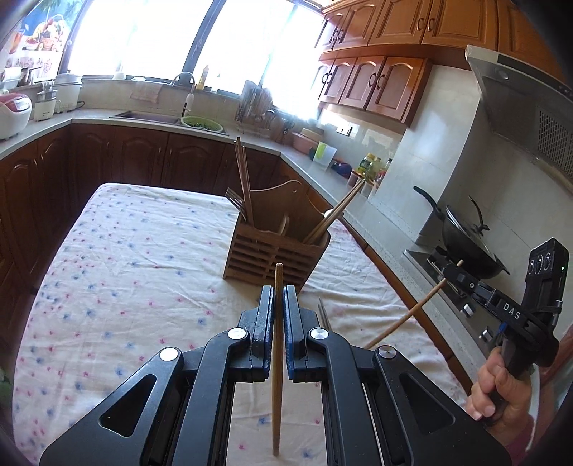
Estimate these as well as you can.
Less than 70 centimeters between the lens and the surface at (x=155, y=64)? no
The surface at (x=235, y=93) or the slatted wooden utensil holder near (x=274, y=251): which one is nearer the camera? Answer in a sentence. Of the surface at (x=235, y=93) and the slatted wooden utensil holder near (x=274, y=251), the shallower in depth is the slatted wooden utensil holder near (x=274, y=251).
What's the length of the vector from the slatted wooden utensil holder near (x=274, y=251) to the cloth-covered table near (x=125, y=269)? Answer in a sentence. The slatted wooden utensil holder near (x=274, y=251) and the cloth-covered table near (x=125, y=269) are 24.8 centimeters apart.
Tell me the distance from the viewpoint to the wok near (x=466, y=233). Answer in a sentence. The camera sees the wok near (x=466, y=233) at a depth of 49.5 centimeters.
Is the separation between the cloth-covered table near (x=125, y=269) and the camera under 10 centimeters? no
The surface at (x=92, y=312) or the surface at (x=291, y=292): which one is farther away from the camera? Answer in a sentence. Ranking the surface at (x=92, y=312) and the surface at (x=291, y=292) by depth, the farther comes out as the surface at (x=92, y=312).
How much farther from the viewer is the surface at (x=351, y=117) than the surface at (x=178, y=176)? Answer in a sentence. Taking the surface at (x=178, y=176) as the reference, the surface at (x=351, y=117) is farther away by 31.0 centimeters.
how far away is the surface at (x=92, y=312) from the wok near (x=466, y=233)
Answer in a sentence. The estimated distance from the surface at (x=92, y=312) to the wok near (x=466, y=233) is 89.1 centimeters.
